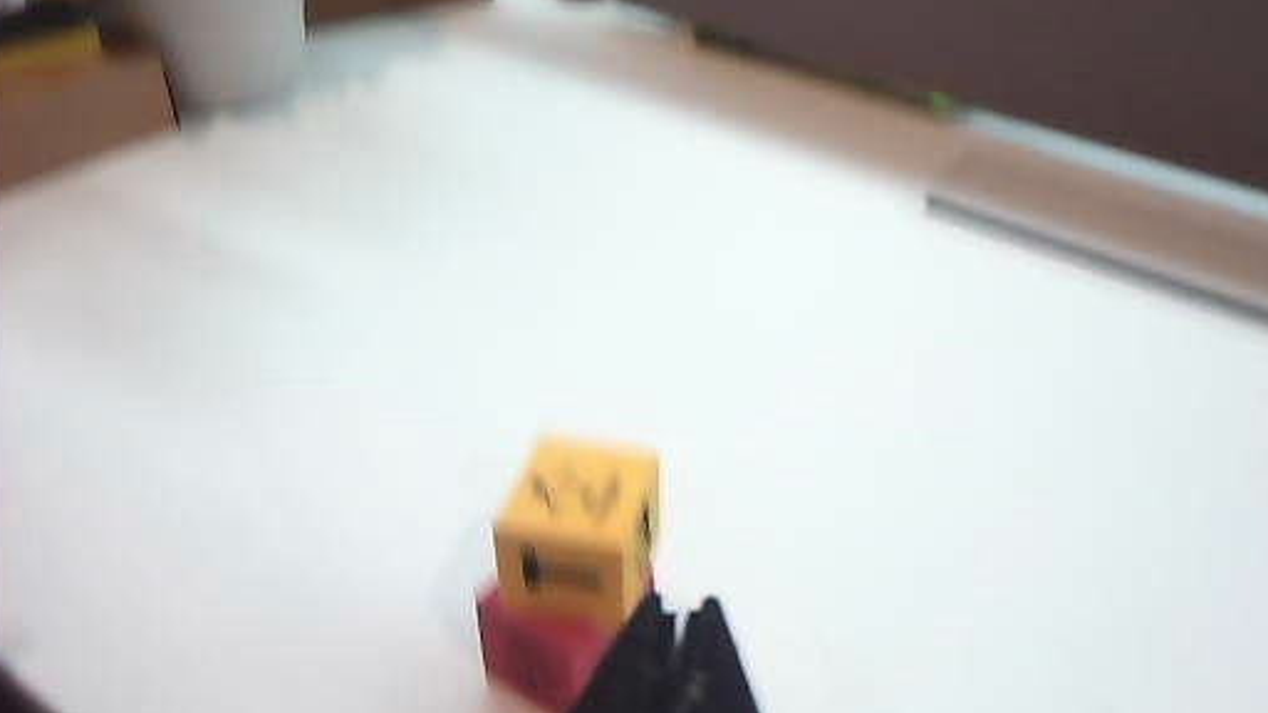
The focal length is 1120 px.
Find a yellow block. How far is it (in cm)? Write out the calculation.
Position in the image: (580, 518)
Edges: (560, 613), (590, 445)
Apparent size = √((590 − 560)² + (613 − 445)²) = 171 px
Actual size ≈ 6.2 cm
Depth = focal length × actual size / apparent size = 1120 × 6.2 / 171 = 40.6 cm
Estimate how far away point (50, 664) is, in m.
0.460
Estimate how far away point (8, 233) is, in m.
0.722
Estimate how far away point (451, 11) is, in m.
1.069
